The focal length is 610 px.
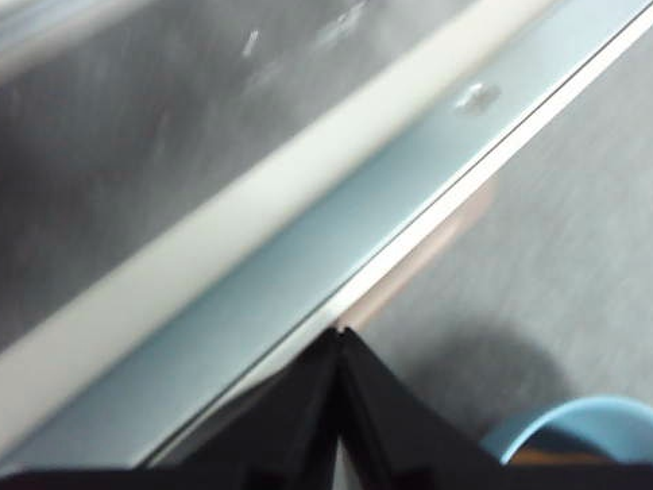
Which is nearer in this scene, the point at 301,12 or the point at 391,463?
the point at 391,463

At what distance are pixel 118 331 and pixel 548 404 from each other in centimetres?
22.0

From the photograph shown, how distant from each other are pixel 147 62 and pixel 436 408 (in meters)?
0.185

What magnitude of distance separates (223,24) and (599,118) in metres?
0.205

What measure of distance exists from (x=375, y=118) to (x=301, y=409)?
0.315 feet

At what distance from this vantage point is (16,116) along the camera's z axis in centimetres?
22.7

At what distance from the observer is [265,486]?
66mm

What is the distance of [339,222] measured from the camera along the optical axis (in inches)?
5.51

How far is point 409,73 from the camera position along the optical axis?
181mm

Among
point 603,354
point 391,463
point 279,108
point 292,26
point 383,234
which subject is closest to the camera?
point 391,463

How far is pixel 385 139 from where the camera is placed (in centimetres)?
16.0

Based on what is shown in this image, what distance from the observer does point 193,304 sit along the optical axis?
0.129 meters

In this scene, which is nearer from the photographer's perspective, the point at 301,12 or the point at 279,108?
the point at 279,108

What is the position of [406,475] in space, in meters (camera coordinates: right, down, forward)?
(0.009, 0.025, 0.067)

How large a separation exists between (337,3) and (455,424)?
0.182 metres

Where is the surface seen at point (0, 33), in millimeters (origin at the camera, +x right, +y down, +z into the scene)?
(-133, -86, 250)

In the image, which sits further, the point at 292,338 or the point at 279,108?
the point at 279,108

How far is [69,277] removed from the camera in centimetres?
16.2

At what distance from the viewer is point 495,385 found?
278 mm

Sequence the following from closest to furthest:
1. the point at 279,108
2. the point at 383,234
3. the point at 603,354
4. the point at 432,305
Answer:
the point at 383,234 < the point at 279,108 < the point at 432,305 < the point at 603,354

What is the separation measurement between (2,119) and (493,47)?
17.6cm

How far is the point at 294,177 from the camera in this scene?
15.4 centimetres

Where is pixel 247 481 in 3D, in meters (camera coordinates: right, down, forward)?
(-0.007, 0.022, 0.059)
